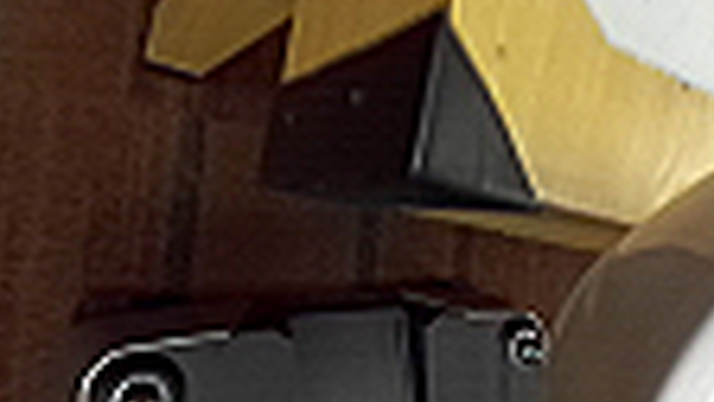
1. What's the distance to pixel (x=513, y=354) from the camera position?
851mm
2. Taking 64mm as the threshold, is pixel (x=666, y=296) beyond it from the camera?
Yes
3. Estimate how far from the lens pixel (x=258, y=201) is.
987mm
